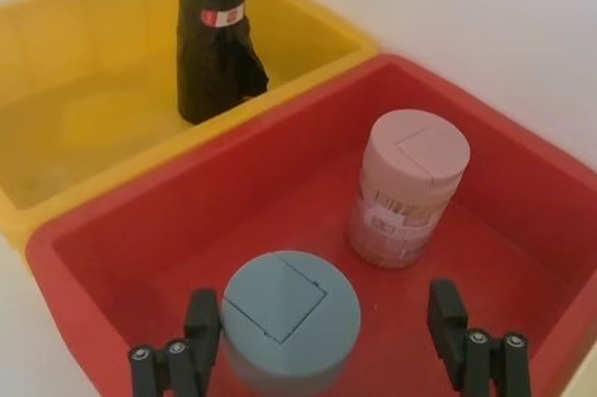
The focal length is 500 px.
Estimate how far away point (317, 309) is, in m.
0.17
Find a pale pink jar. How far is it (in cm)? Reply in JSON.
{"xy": [409, 188], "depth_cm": 23.4}
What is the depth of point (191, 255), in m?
0.28
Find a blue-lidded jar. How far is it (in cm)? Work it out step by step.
Position in the image: (283, 317)
Endpoints: (291, 251), (291, 379)
Span in pixels = 379 − 251 = 128 px
True span ≈ 4.6 cm
Distance = focal length × true span ÷ span in pixels = 500 × 4.6 ÷ 128 = 18.0 cm
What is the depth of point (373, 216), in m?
0.26
